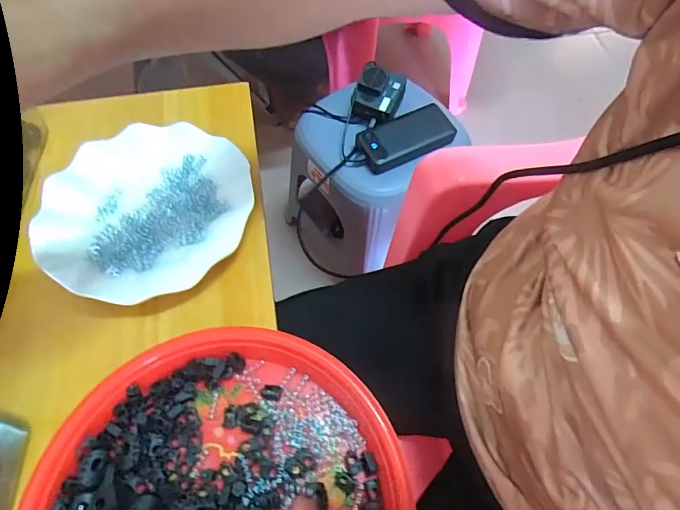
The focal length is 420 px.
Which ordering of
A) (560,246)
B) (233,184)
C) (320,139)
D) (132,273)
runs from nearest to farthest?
(560,246) < (132,273) < (233,184) < (320,139)

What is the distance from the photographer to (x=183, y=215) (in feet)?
1.24

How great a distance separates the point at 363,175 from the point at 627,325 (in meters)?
0.50

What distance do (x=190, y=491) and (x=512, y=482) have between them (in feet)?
0.75

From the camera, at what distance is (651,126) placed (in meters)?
0.20

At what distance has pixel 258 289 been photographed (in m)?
0.36

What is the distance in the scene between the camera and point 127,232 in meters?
0.37

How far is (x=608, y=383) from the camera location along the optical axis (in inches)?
8.41

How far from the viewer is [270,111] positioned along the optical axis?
3.497ft

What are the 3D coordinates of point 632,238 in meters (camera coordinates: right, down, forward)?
(0.139, -0.008, 0.199)

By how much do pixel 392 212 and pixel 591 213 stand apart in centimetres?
45.5

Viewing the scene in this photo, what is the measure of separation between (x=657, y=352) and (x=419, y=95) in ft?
2.25

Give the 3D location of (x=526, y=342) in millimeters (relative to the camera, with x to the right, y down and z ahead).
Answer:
(125, 59, 281)

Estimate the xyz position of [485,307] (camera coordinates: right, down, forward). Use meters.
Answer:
(0.113, 0.040, 0.323)

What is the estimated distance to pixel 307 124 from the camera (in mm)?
739

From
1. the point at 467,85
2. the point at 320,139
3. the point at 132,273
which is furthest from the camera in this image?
the point at 467,85

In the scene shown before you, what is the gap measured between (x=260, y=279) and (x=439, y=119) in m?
0.47

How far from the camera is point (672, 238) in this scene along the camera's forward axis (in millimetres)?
185

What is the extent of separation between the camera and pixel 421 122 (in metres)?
0.69

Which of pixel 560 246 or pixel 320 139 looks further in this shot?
pixel 320 139

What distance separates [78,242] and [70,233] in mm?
12

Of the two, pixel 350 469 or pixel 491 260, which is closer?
pixel 350 469

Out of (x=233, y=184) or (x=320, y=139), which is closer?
(x=233, y=184)
